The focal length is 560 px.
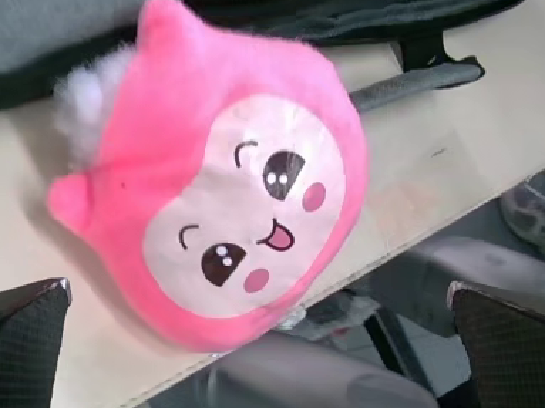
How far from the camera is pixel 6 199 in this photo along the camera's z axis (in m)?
0.15

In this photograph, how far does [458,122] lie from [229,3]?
5.44 inches

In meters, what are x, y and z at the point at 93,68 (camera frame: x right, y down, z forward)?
(-0.051, -0.039, 0.158)

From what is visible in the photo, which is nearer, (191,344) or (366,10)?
(191,344)

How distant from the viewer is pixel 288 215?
15.6 centimetres

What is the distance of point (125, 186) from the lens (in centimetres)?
14.9

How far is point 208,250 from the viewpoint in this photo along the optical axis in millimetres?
153

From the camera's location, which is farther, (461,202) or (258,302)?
(461,202)

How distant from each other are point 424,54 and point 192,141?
0.17m

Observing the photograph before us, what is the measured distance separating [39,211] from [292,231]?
72 millimetres

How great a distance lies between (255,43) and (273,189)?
0.04m

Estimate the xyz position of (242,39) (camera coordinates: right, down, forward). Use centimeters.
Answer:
(-0.9, -4.5, 15.8)

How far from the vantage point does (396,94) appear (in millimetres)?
252

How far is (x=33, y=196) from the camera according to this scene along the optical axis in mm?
152

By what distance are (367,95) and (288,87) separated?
3.62 inches

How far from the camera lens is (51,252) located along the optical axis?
0.492 ft

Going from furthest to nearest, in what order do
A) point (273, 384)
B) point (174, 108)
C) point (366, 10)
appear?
point (273, 384) → point (366, 10) → point (174, 108)

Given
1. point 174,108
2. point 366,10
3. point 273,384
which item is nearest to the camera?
point 174,108

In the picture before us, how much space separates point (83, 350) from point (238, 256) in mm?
50

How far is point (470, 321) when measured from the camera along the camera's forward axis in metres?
0.10

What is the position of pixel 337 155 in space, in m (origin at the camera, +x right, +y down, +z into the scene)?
(0.018, -0.014, 0.165)

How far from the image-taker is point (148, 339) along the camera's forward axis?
156 mm

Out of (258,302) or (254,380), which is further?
(254,380)
